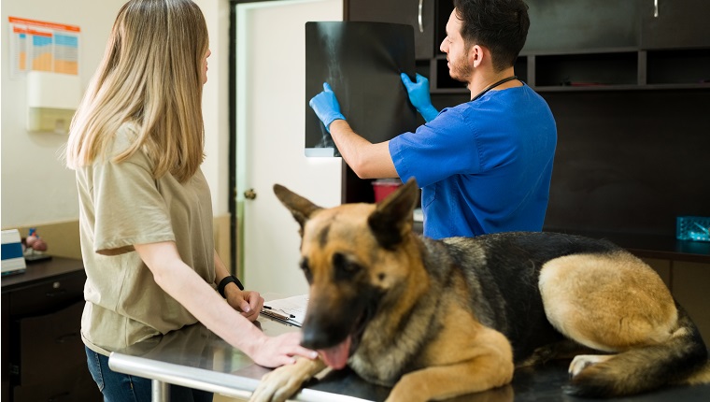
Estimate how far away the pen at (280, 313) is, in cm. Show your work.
Edge pixels: (262, 307), (295, 318)
Physical size parallel to the image plane ≈ 8.7 cm
Size in the image = √((295 - 262)² + (318 - 307)²) = 35 px
Focal length ≈ 700 px
Depth = focal length · physical size / size in the image = 700 · 8.7 / 35 = 174.0 cm
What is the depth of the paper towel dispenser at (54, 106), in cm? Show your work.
Edge pixels: (53, 72), (53, 132)
Physical size parallel to the image plane ≈ 31.9 cm
Size in the image = 132 - 72 = 60 px
Depth = focal length · physical size / size in the image = 700 · 31.9 / 60 = 372.2 cm
